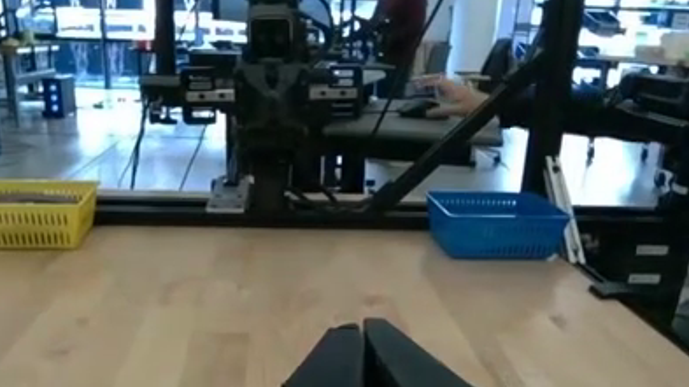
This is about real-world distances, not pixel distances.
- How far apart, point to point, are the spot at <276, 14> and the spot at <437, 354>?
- Around 35.9 centimeters.
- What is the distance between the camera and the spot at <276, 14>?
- Around 57.5 centimeters.
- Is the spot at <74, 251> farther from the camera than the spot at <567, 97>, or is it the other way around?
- The spot at <567, 97>.
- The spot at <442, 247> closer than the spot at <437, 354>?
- No.
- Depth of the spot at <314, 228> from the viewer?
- Around 74.2 centimeters.
